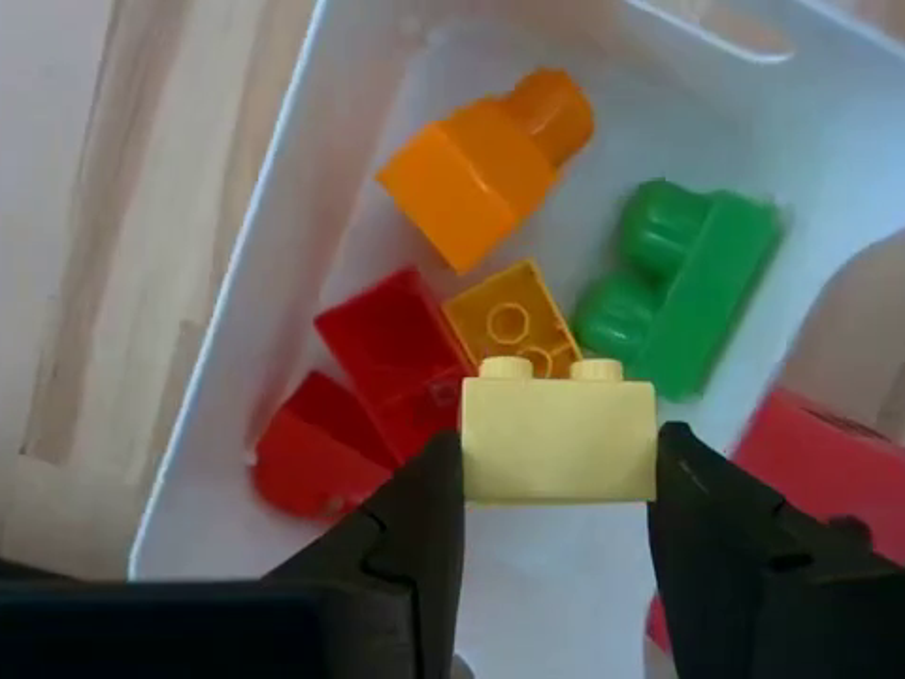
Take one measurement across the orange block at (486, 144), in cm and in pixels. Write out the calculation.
Actual size ≈ 3.0 cm
Edge pixels: (457, 111), (540, 205)
Size in the image = √((540 - 457)² + (205 - 111)²) = 125 px
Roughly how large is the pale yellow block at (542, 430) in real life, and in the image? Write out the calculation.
Actual size ≈ 3.1 cm
Edge pixels: (462, 430), (655, 430)
Size in the image = 655 - 462 = 193 px
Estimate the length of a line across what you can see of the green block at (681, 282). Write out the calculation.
Actual size ≈ 4.0 cm
Edge pixels: (621, 250), (739, 312)
Size in the image = √((739 - 621)² + (312 - 250)²) = 133 px
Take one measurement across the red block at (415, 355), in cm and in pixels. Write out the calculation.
Actual size ≈ 3.3 cm
Edge pixels: (357, 391), (452, 333)
Size in the image = √((452 - 357)² + (391 - 333)²) = 111 px
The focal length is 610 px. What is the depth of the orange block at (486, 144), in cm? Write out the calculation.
Distance = focal length · actual size / size in the image = 610 · 3.0 / 125 = 14.6 cm
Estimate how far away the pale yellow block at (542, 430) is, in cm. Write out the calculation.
Distance = focal length · actual size / size in the image = 610 · 3.1 / 193 = 9.8 cm
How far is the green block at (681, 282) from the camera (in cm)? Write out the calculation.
Distance = focal length · actual size / size in the image = 610 · 4.0 / 133 = 18.3 cm
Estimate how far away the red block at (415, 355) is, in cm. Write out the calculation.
Distance = focal length · actual size / size in the image = 610 · 3.3 / 111 = 18.1 cm
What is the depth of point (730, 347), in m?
0.18
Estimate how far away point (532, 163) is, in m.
0.16
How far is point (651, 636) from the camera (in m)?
0.18
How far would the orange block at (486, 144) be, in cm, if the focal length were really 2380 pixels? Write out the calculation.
Distance = focal length · actual size / size in the image = 2380 · 3.0 / 125 = 57.1 cm
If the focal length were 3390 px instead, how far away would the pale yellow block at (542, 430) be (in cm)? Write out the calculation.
Distance = focal length · actual size / size in the image = 3390 · 3.1 / 193 = 54.5 cm
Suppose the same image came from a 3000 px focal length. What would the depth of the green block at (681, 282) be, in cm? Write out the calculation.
Distance = focal length · actual size / size in the image = 3000 · 4.0 / 133 = 90.2 cm
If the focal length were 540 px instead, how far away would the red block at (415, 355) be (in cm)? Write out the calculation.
Distance = focal length · actual size / size in the image = 540 · 3.3 / 111 = 16.1 cm
